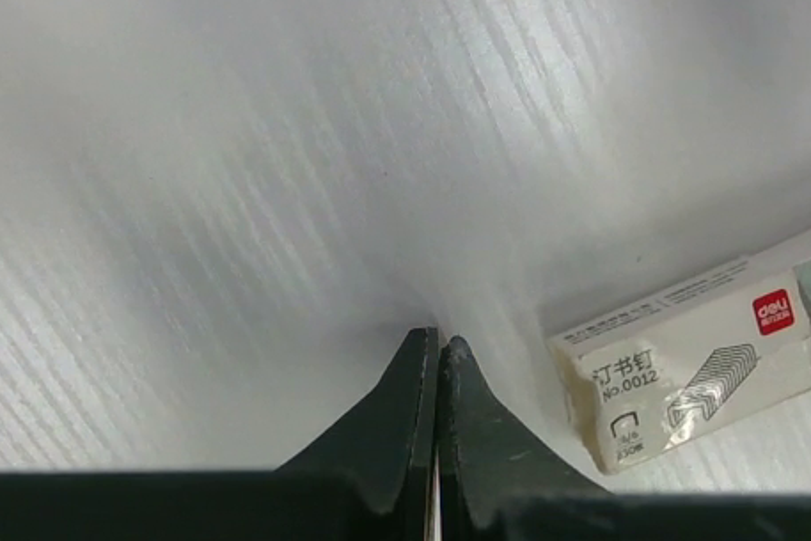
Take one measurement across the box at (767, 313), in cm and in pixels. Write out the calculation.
Real span ≈ 3.2 cm
Edges: (744, 257), (801, 391)
Span in the image = sqrt((801 - 744)^2 + (391 - 257)^2) = 146 px
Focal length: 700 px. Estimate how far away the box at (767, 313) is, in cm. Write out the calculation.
Depth = focal length * real span / span in the image = 700 * 3.2 / 146 = 15.3 cm
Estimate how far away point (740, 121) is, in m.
0.15
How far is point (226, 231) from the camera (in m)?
0.14
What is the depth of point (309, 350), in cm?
14.6
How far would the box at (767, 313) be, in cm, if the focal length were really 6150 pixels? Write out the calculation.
Depth = focal length * real span / span in the image = 6150 * 3.2 / 146 = 134.8 cm
